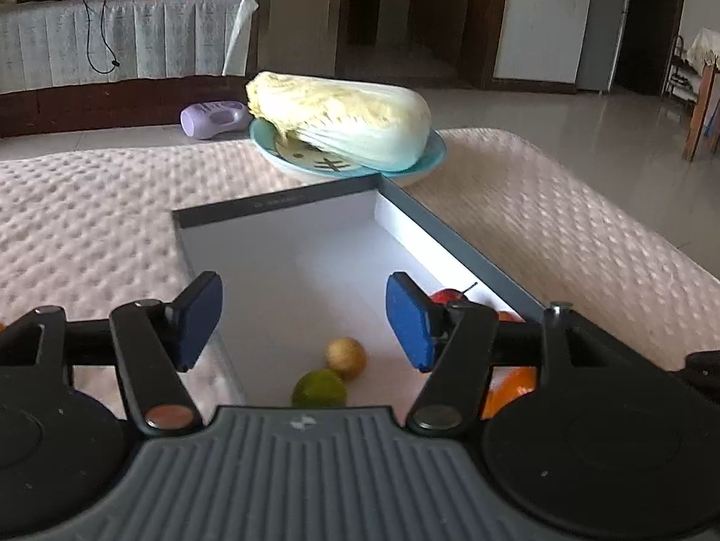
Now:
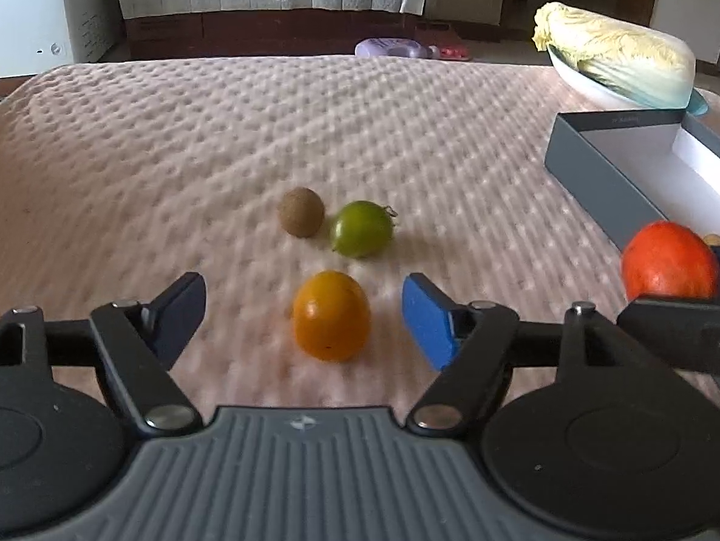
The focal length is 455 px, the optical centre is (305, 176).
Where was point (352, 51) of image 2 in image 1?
[178, 120]
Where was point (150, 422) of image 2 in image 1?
on the gripper
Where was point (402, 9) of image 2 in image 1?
[224, 72]
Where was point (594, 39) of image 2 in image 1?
[298, 107]
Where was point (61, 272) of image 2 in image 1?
out of view
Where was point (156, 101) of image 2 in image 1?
out of view
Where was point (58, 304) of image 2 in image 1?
out of view
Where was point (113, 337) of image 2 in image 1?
on the gripper
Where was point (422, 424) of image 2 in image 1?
on the gripper
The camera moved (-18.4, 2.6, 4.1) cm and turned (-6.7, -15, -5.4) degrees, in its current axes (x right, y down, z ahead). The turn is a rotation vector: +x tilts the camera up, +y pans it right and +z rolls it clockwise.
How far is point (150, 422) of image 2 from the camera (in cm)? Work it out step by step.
Same point in image 1: it moves with the camera, so can't triangulate
Depth ≈ 5.6 cm
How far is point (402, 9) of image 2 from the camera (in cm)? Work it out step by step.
Same point in image 1: (224, 72)
Lens distortion: too large to triangulate
Depth ≈ 161.3 cm
